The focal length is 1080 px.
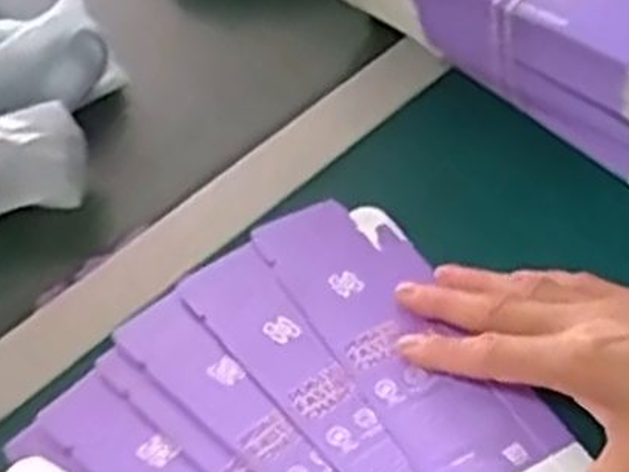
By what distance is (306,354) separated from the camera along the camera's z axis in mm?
486

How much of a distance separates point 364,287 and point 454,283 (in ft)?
0.141

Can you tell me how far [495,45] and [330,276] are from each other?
5.83 inches

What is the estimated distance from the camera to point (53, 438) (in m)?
0.473

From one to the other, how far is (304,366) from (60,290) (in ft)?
0.456

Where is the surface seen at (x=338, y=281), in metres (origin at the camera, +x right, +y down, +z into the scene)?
(0.012, 0.022, 0.513)

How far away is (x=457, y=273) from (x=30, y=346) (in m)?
0.201

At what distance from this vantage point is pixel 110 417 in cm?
47.5

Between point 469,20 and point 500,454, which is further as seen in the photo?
point 469,20

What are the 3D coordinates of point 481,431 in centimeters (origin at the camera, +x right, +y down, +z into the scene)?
(7.1, 8.3, 45.1)

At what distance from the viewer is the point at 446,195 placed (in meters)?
0.654

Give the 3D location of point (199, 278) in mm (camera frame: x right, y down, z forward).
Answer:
(-54, 21, 524)

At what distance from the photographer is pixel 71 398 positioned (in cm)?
48.4

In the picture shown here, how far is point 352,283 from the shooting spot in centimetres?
51.2

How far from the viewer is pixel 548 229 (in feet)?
2.100

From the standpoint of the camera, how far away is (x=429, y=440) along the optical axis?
0.450 metres

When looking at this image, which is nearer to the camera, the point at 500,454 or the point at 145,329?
the point at 500,454

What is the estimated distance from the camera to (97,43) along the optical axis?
2.078 ft

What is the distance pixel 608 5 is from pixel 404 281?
0.168 meters

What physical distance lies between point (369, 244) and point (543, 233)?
0.158 m
